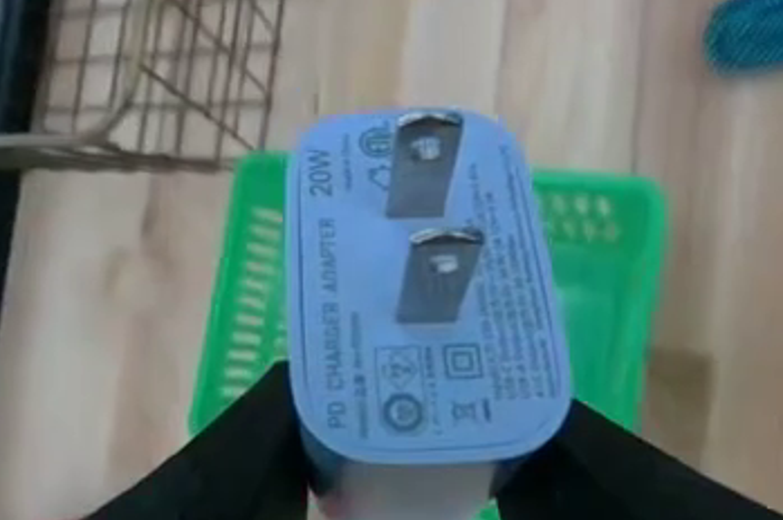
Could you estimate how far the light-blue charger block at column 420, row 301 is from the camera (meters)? Around 0.075m.
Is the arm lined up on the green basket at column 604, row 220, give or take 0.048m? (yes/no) No.
